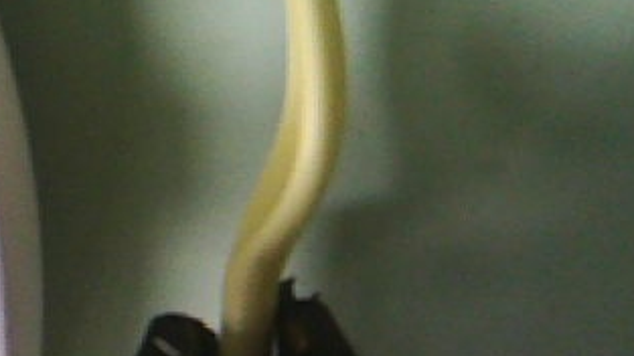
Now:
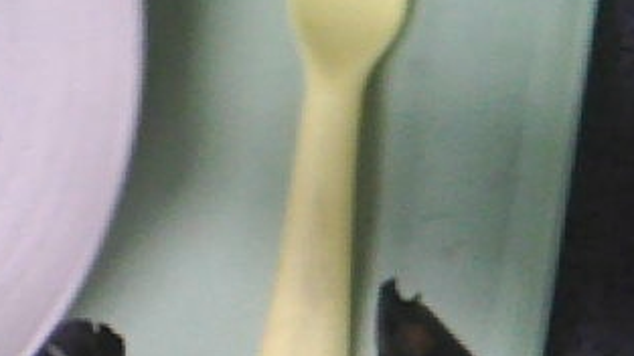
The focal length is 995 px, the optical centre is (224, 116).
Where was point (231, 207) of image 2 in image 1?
out of view
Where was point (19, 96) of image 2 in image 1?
out of view
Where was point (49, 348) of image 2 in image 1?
on the gripper
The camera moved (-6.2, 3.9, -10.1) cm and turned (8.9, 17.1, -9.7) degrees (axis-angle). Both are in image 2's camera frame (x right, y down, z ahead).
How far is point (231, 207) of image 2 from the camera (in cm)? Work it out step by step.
Same point in image 1: out of view, so can't triangulate
Estimated depth ≈ 23.3 cm
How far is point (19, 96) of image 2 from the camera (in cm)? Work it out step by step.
Same point in image 1: out of view, so can't triangulate
Estimated depth ≈ 24.0 cm
